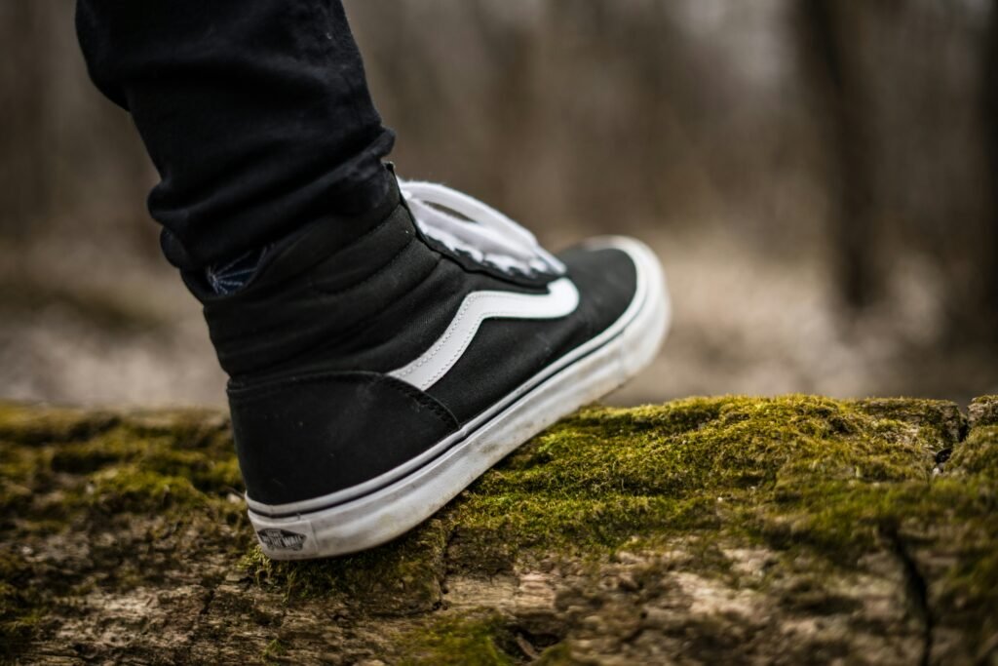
The estimated width of the white sidestripe on sneaker at (477, 316) is 1.9 cm.
At its longest, the black high-top sneaker at (413, 362) measures roughly 24.3 cm.
The estimated length of the white rubber sole is 26.9 cm.
From where the picture was taken, the white shoelace at (476, 230) is about 59.2 cm away.
